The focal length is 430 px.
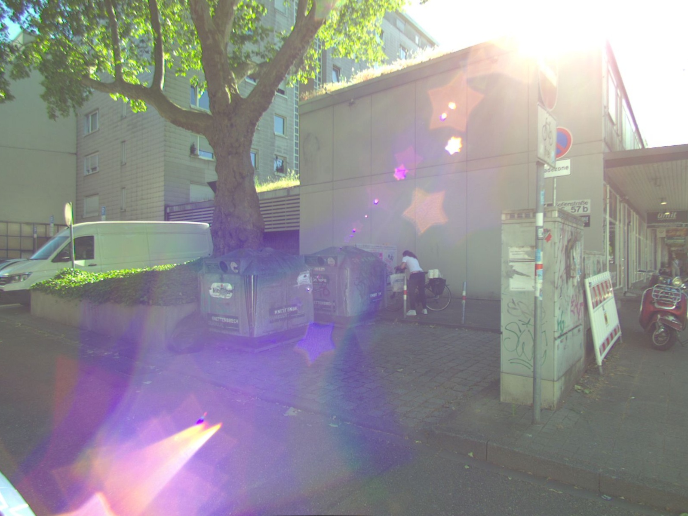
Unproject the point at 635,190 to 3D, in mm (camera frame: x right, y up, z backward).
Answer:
(9420, 2118, -14351)

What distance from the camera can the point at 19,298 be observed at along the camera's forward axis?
11392mm

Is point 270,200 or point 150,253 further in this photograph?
point 270,200

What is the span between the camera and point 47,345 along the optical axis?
776cm

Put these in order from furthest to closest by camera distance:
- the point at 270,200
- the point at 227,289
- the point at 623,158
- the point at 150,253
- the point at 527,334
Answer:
the point at 270,200 > the point at 150,253 > the point at 623,158 > the point at 527,334 > the point at 227,289

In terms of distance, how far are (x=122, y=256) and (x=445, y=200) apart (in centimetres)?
1030

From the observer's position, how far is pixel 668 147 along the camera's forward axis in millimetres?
9989

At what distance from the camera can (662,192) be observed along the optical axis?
47.9 feet

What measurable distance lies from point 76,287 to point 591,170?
1229 cm

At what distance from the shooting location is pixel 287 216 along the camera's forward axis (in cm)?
1707

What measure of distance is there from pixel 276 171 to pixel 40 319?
20.2 meters

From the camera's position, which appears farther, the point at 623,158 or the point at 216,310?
the point at 623,158

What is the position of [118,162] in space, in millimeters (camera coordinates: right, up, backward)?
(-13899, 5706, -25783)

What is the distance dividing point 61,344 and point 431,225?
994 centimetres

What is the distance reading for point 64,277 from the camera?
35.2 feet

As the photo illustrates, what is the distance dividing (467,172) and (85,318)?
1044 cm

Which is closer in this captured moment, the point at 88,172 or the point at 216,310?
the point at 216,310

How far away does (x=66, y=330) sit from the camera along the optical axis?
29.5 feet

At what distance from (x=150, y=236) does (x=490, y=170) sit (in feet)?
36.2

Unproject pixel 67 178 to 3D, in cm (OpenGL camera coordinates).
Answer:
(-1956, 548, -2941)

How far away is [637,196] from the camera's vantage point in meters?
15.4

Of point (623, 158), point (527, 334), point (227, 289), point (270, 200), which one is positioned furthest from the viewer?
point (270, 200)

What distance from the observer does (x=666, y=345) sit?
254 inches
